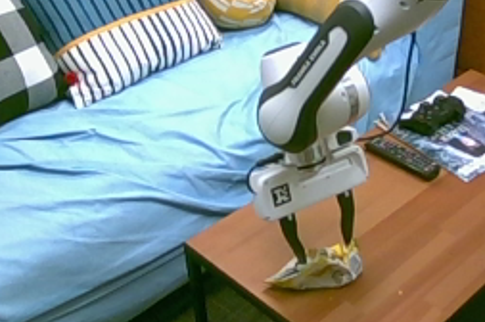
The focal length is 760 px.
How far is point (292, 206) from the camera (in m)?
1.190
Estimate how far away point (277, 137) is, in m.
1.033
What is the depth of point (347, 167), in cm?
123.3
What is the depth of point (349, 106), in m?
1.076
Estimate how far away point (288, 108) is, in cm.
101.0
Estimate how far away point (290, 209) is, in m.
1.190
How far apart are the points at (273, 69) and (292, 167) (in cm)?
15.7
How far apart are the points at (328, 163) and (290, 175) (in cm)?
7.1
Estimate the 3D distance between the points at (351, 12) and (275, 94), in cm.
16.7
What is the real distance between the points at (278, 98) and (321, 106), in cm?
5.9
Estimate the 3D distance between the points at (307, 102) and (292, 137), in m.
0.057
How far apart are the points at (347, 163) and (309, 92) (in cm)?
26.9
